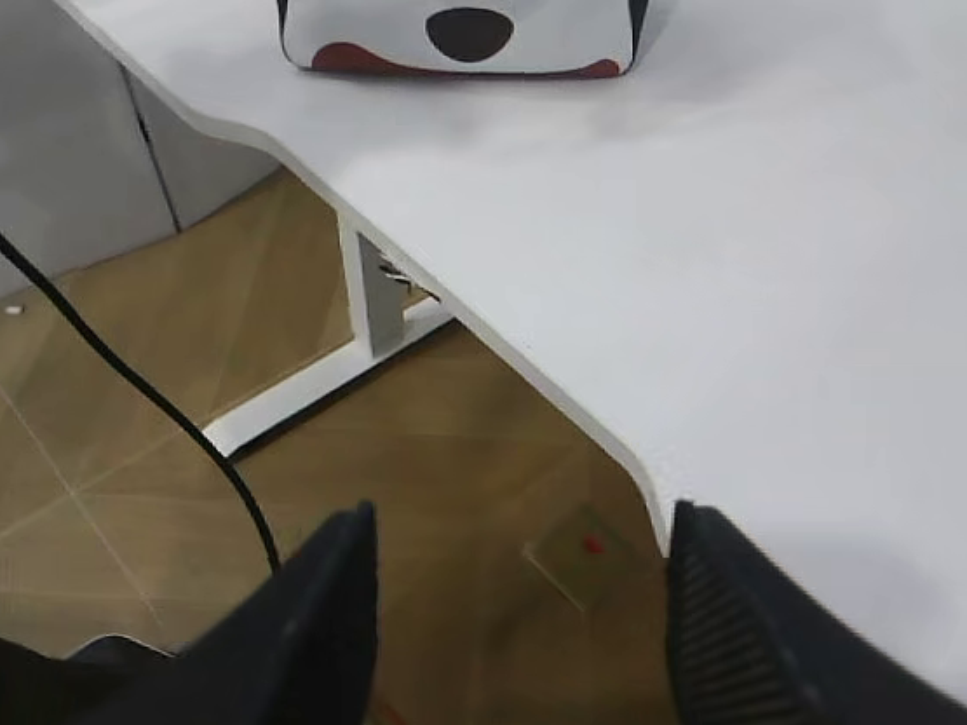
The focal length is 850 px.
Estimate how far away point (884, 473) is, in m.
0.405
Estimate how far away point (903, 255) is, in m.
0.496
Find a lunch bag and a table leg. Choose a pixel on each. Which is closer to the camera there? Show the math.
Lunch bag: pixel (464, 35), depth ≈ 53.3 cm
Table leg: pixel (371, 297), depth ≈ 123.8 cm
Depths: 53.3 < 123.8
Answer: lunch bag
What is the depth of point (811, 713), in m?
0.072
